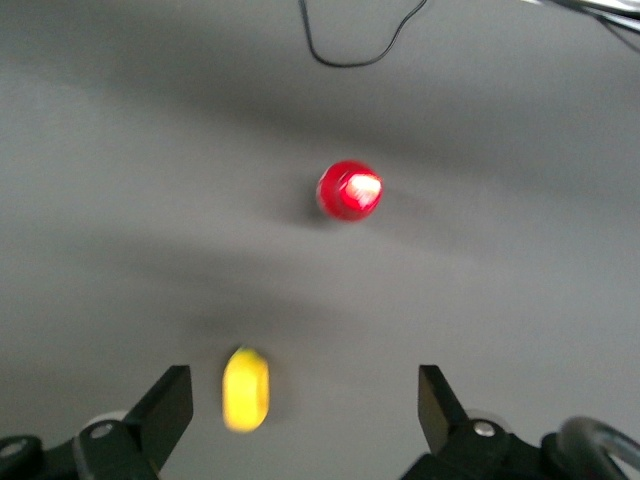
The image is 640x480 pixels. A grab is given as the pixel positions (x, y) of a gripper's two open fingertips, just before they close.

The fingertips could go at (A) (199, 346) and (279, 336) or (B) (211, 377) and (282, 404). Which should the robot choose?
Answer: B

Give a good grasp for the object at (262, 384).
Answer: [[219, 388], [275, 383]]

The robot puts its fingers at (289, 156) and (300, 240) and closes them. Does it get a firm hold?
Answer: No

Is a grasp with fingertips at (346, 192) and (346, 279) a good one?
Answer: No

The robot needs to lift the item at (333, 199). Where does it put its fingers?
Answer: [[341, 149], [353, 232]]

